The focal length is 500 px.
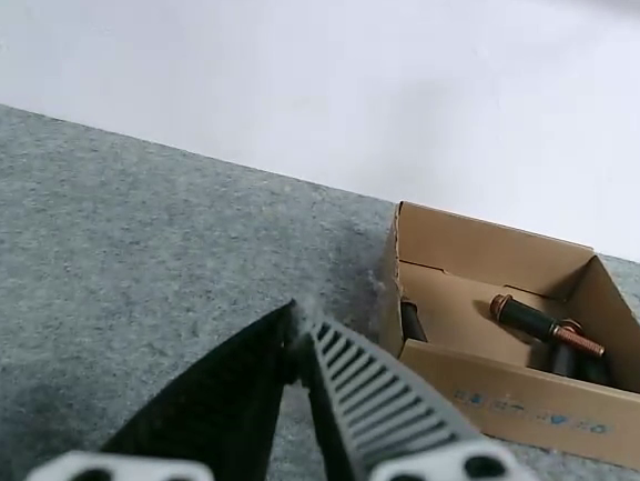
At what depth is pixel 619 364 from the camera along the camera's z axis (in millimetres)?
311

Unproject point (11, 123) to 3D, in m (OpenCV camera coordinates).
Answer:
(-0.265, -0.100, 0.436)

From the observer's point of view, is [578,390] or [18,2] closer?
[578,390]

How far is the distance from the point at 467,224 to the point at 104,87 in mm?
334

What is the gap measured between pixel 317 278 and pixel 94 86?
0.275 meters

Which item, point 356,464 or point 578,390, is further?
point 578,390

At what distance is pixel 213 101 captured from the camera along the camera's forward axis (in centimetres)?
44.6

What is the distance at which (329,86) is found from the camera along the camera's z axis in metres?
0.429

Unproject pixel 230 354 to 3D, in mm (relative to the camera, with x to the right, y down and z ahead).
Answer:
(-19, 25, 109)

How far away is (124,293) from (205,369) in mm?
215

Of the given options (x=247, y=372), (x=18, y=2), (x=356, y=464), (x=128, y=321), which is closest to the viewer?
(x=356, y=464)

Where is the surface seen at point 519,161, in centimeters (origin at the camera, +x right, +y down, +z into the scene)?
(17.9, -7.1, 44.8)

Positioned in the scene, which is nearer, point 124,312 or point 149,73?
point 124,312

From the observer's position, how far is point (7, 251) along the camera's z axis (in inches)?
12.13

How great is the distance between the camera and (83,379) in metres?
0.246

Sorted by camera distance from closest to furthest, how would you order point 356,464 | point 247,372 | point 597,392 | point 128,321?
1. point 356,464
2. point 247,372
3. point 597,392
4. point 128,321

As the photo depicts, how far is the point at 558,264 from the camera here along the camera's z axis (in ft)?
1.255

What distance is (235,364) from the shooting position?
0.106 metres

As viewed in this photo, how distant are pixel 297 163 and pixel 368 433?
1.311 ft

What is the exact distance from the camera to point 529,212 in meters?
0.474

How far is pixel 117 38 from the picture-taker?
1.396 feet

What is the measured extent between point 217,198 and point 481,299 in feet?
0.722

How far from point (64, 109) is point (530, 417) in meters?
0.451
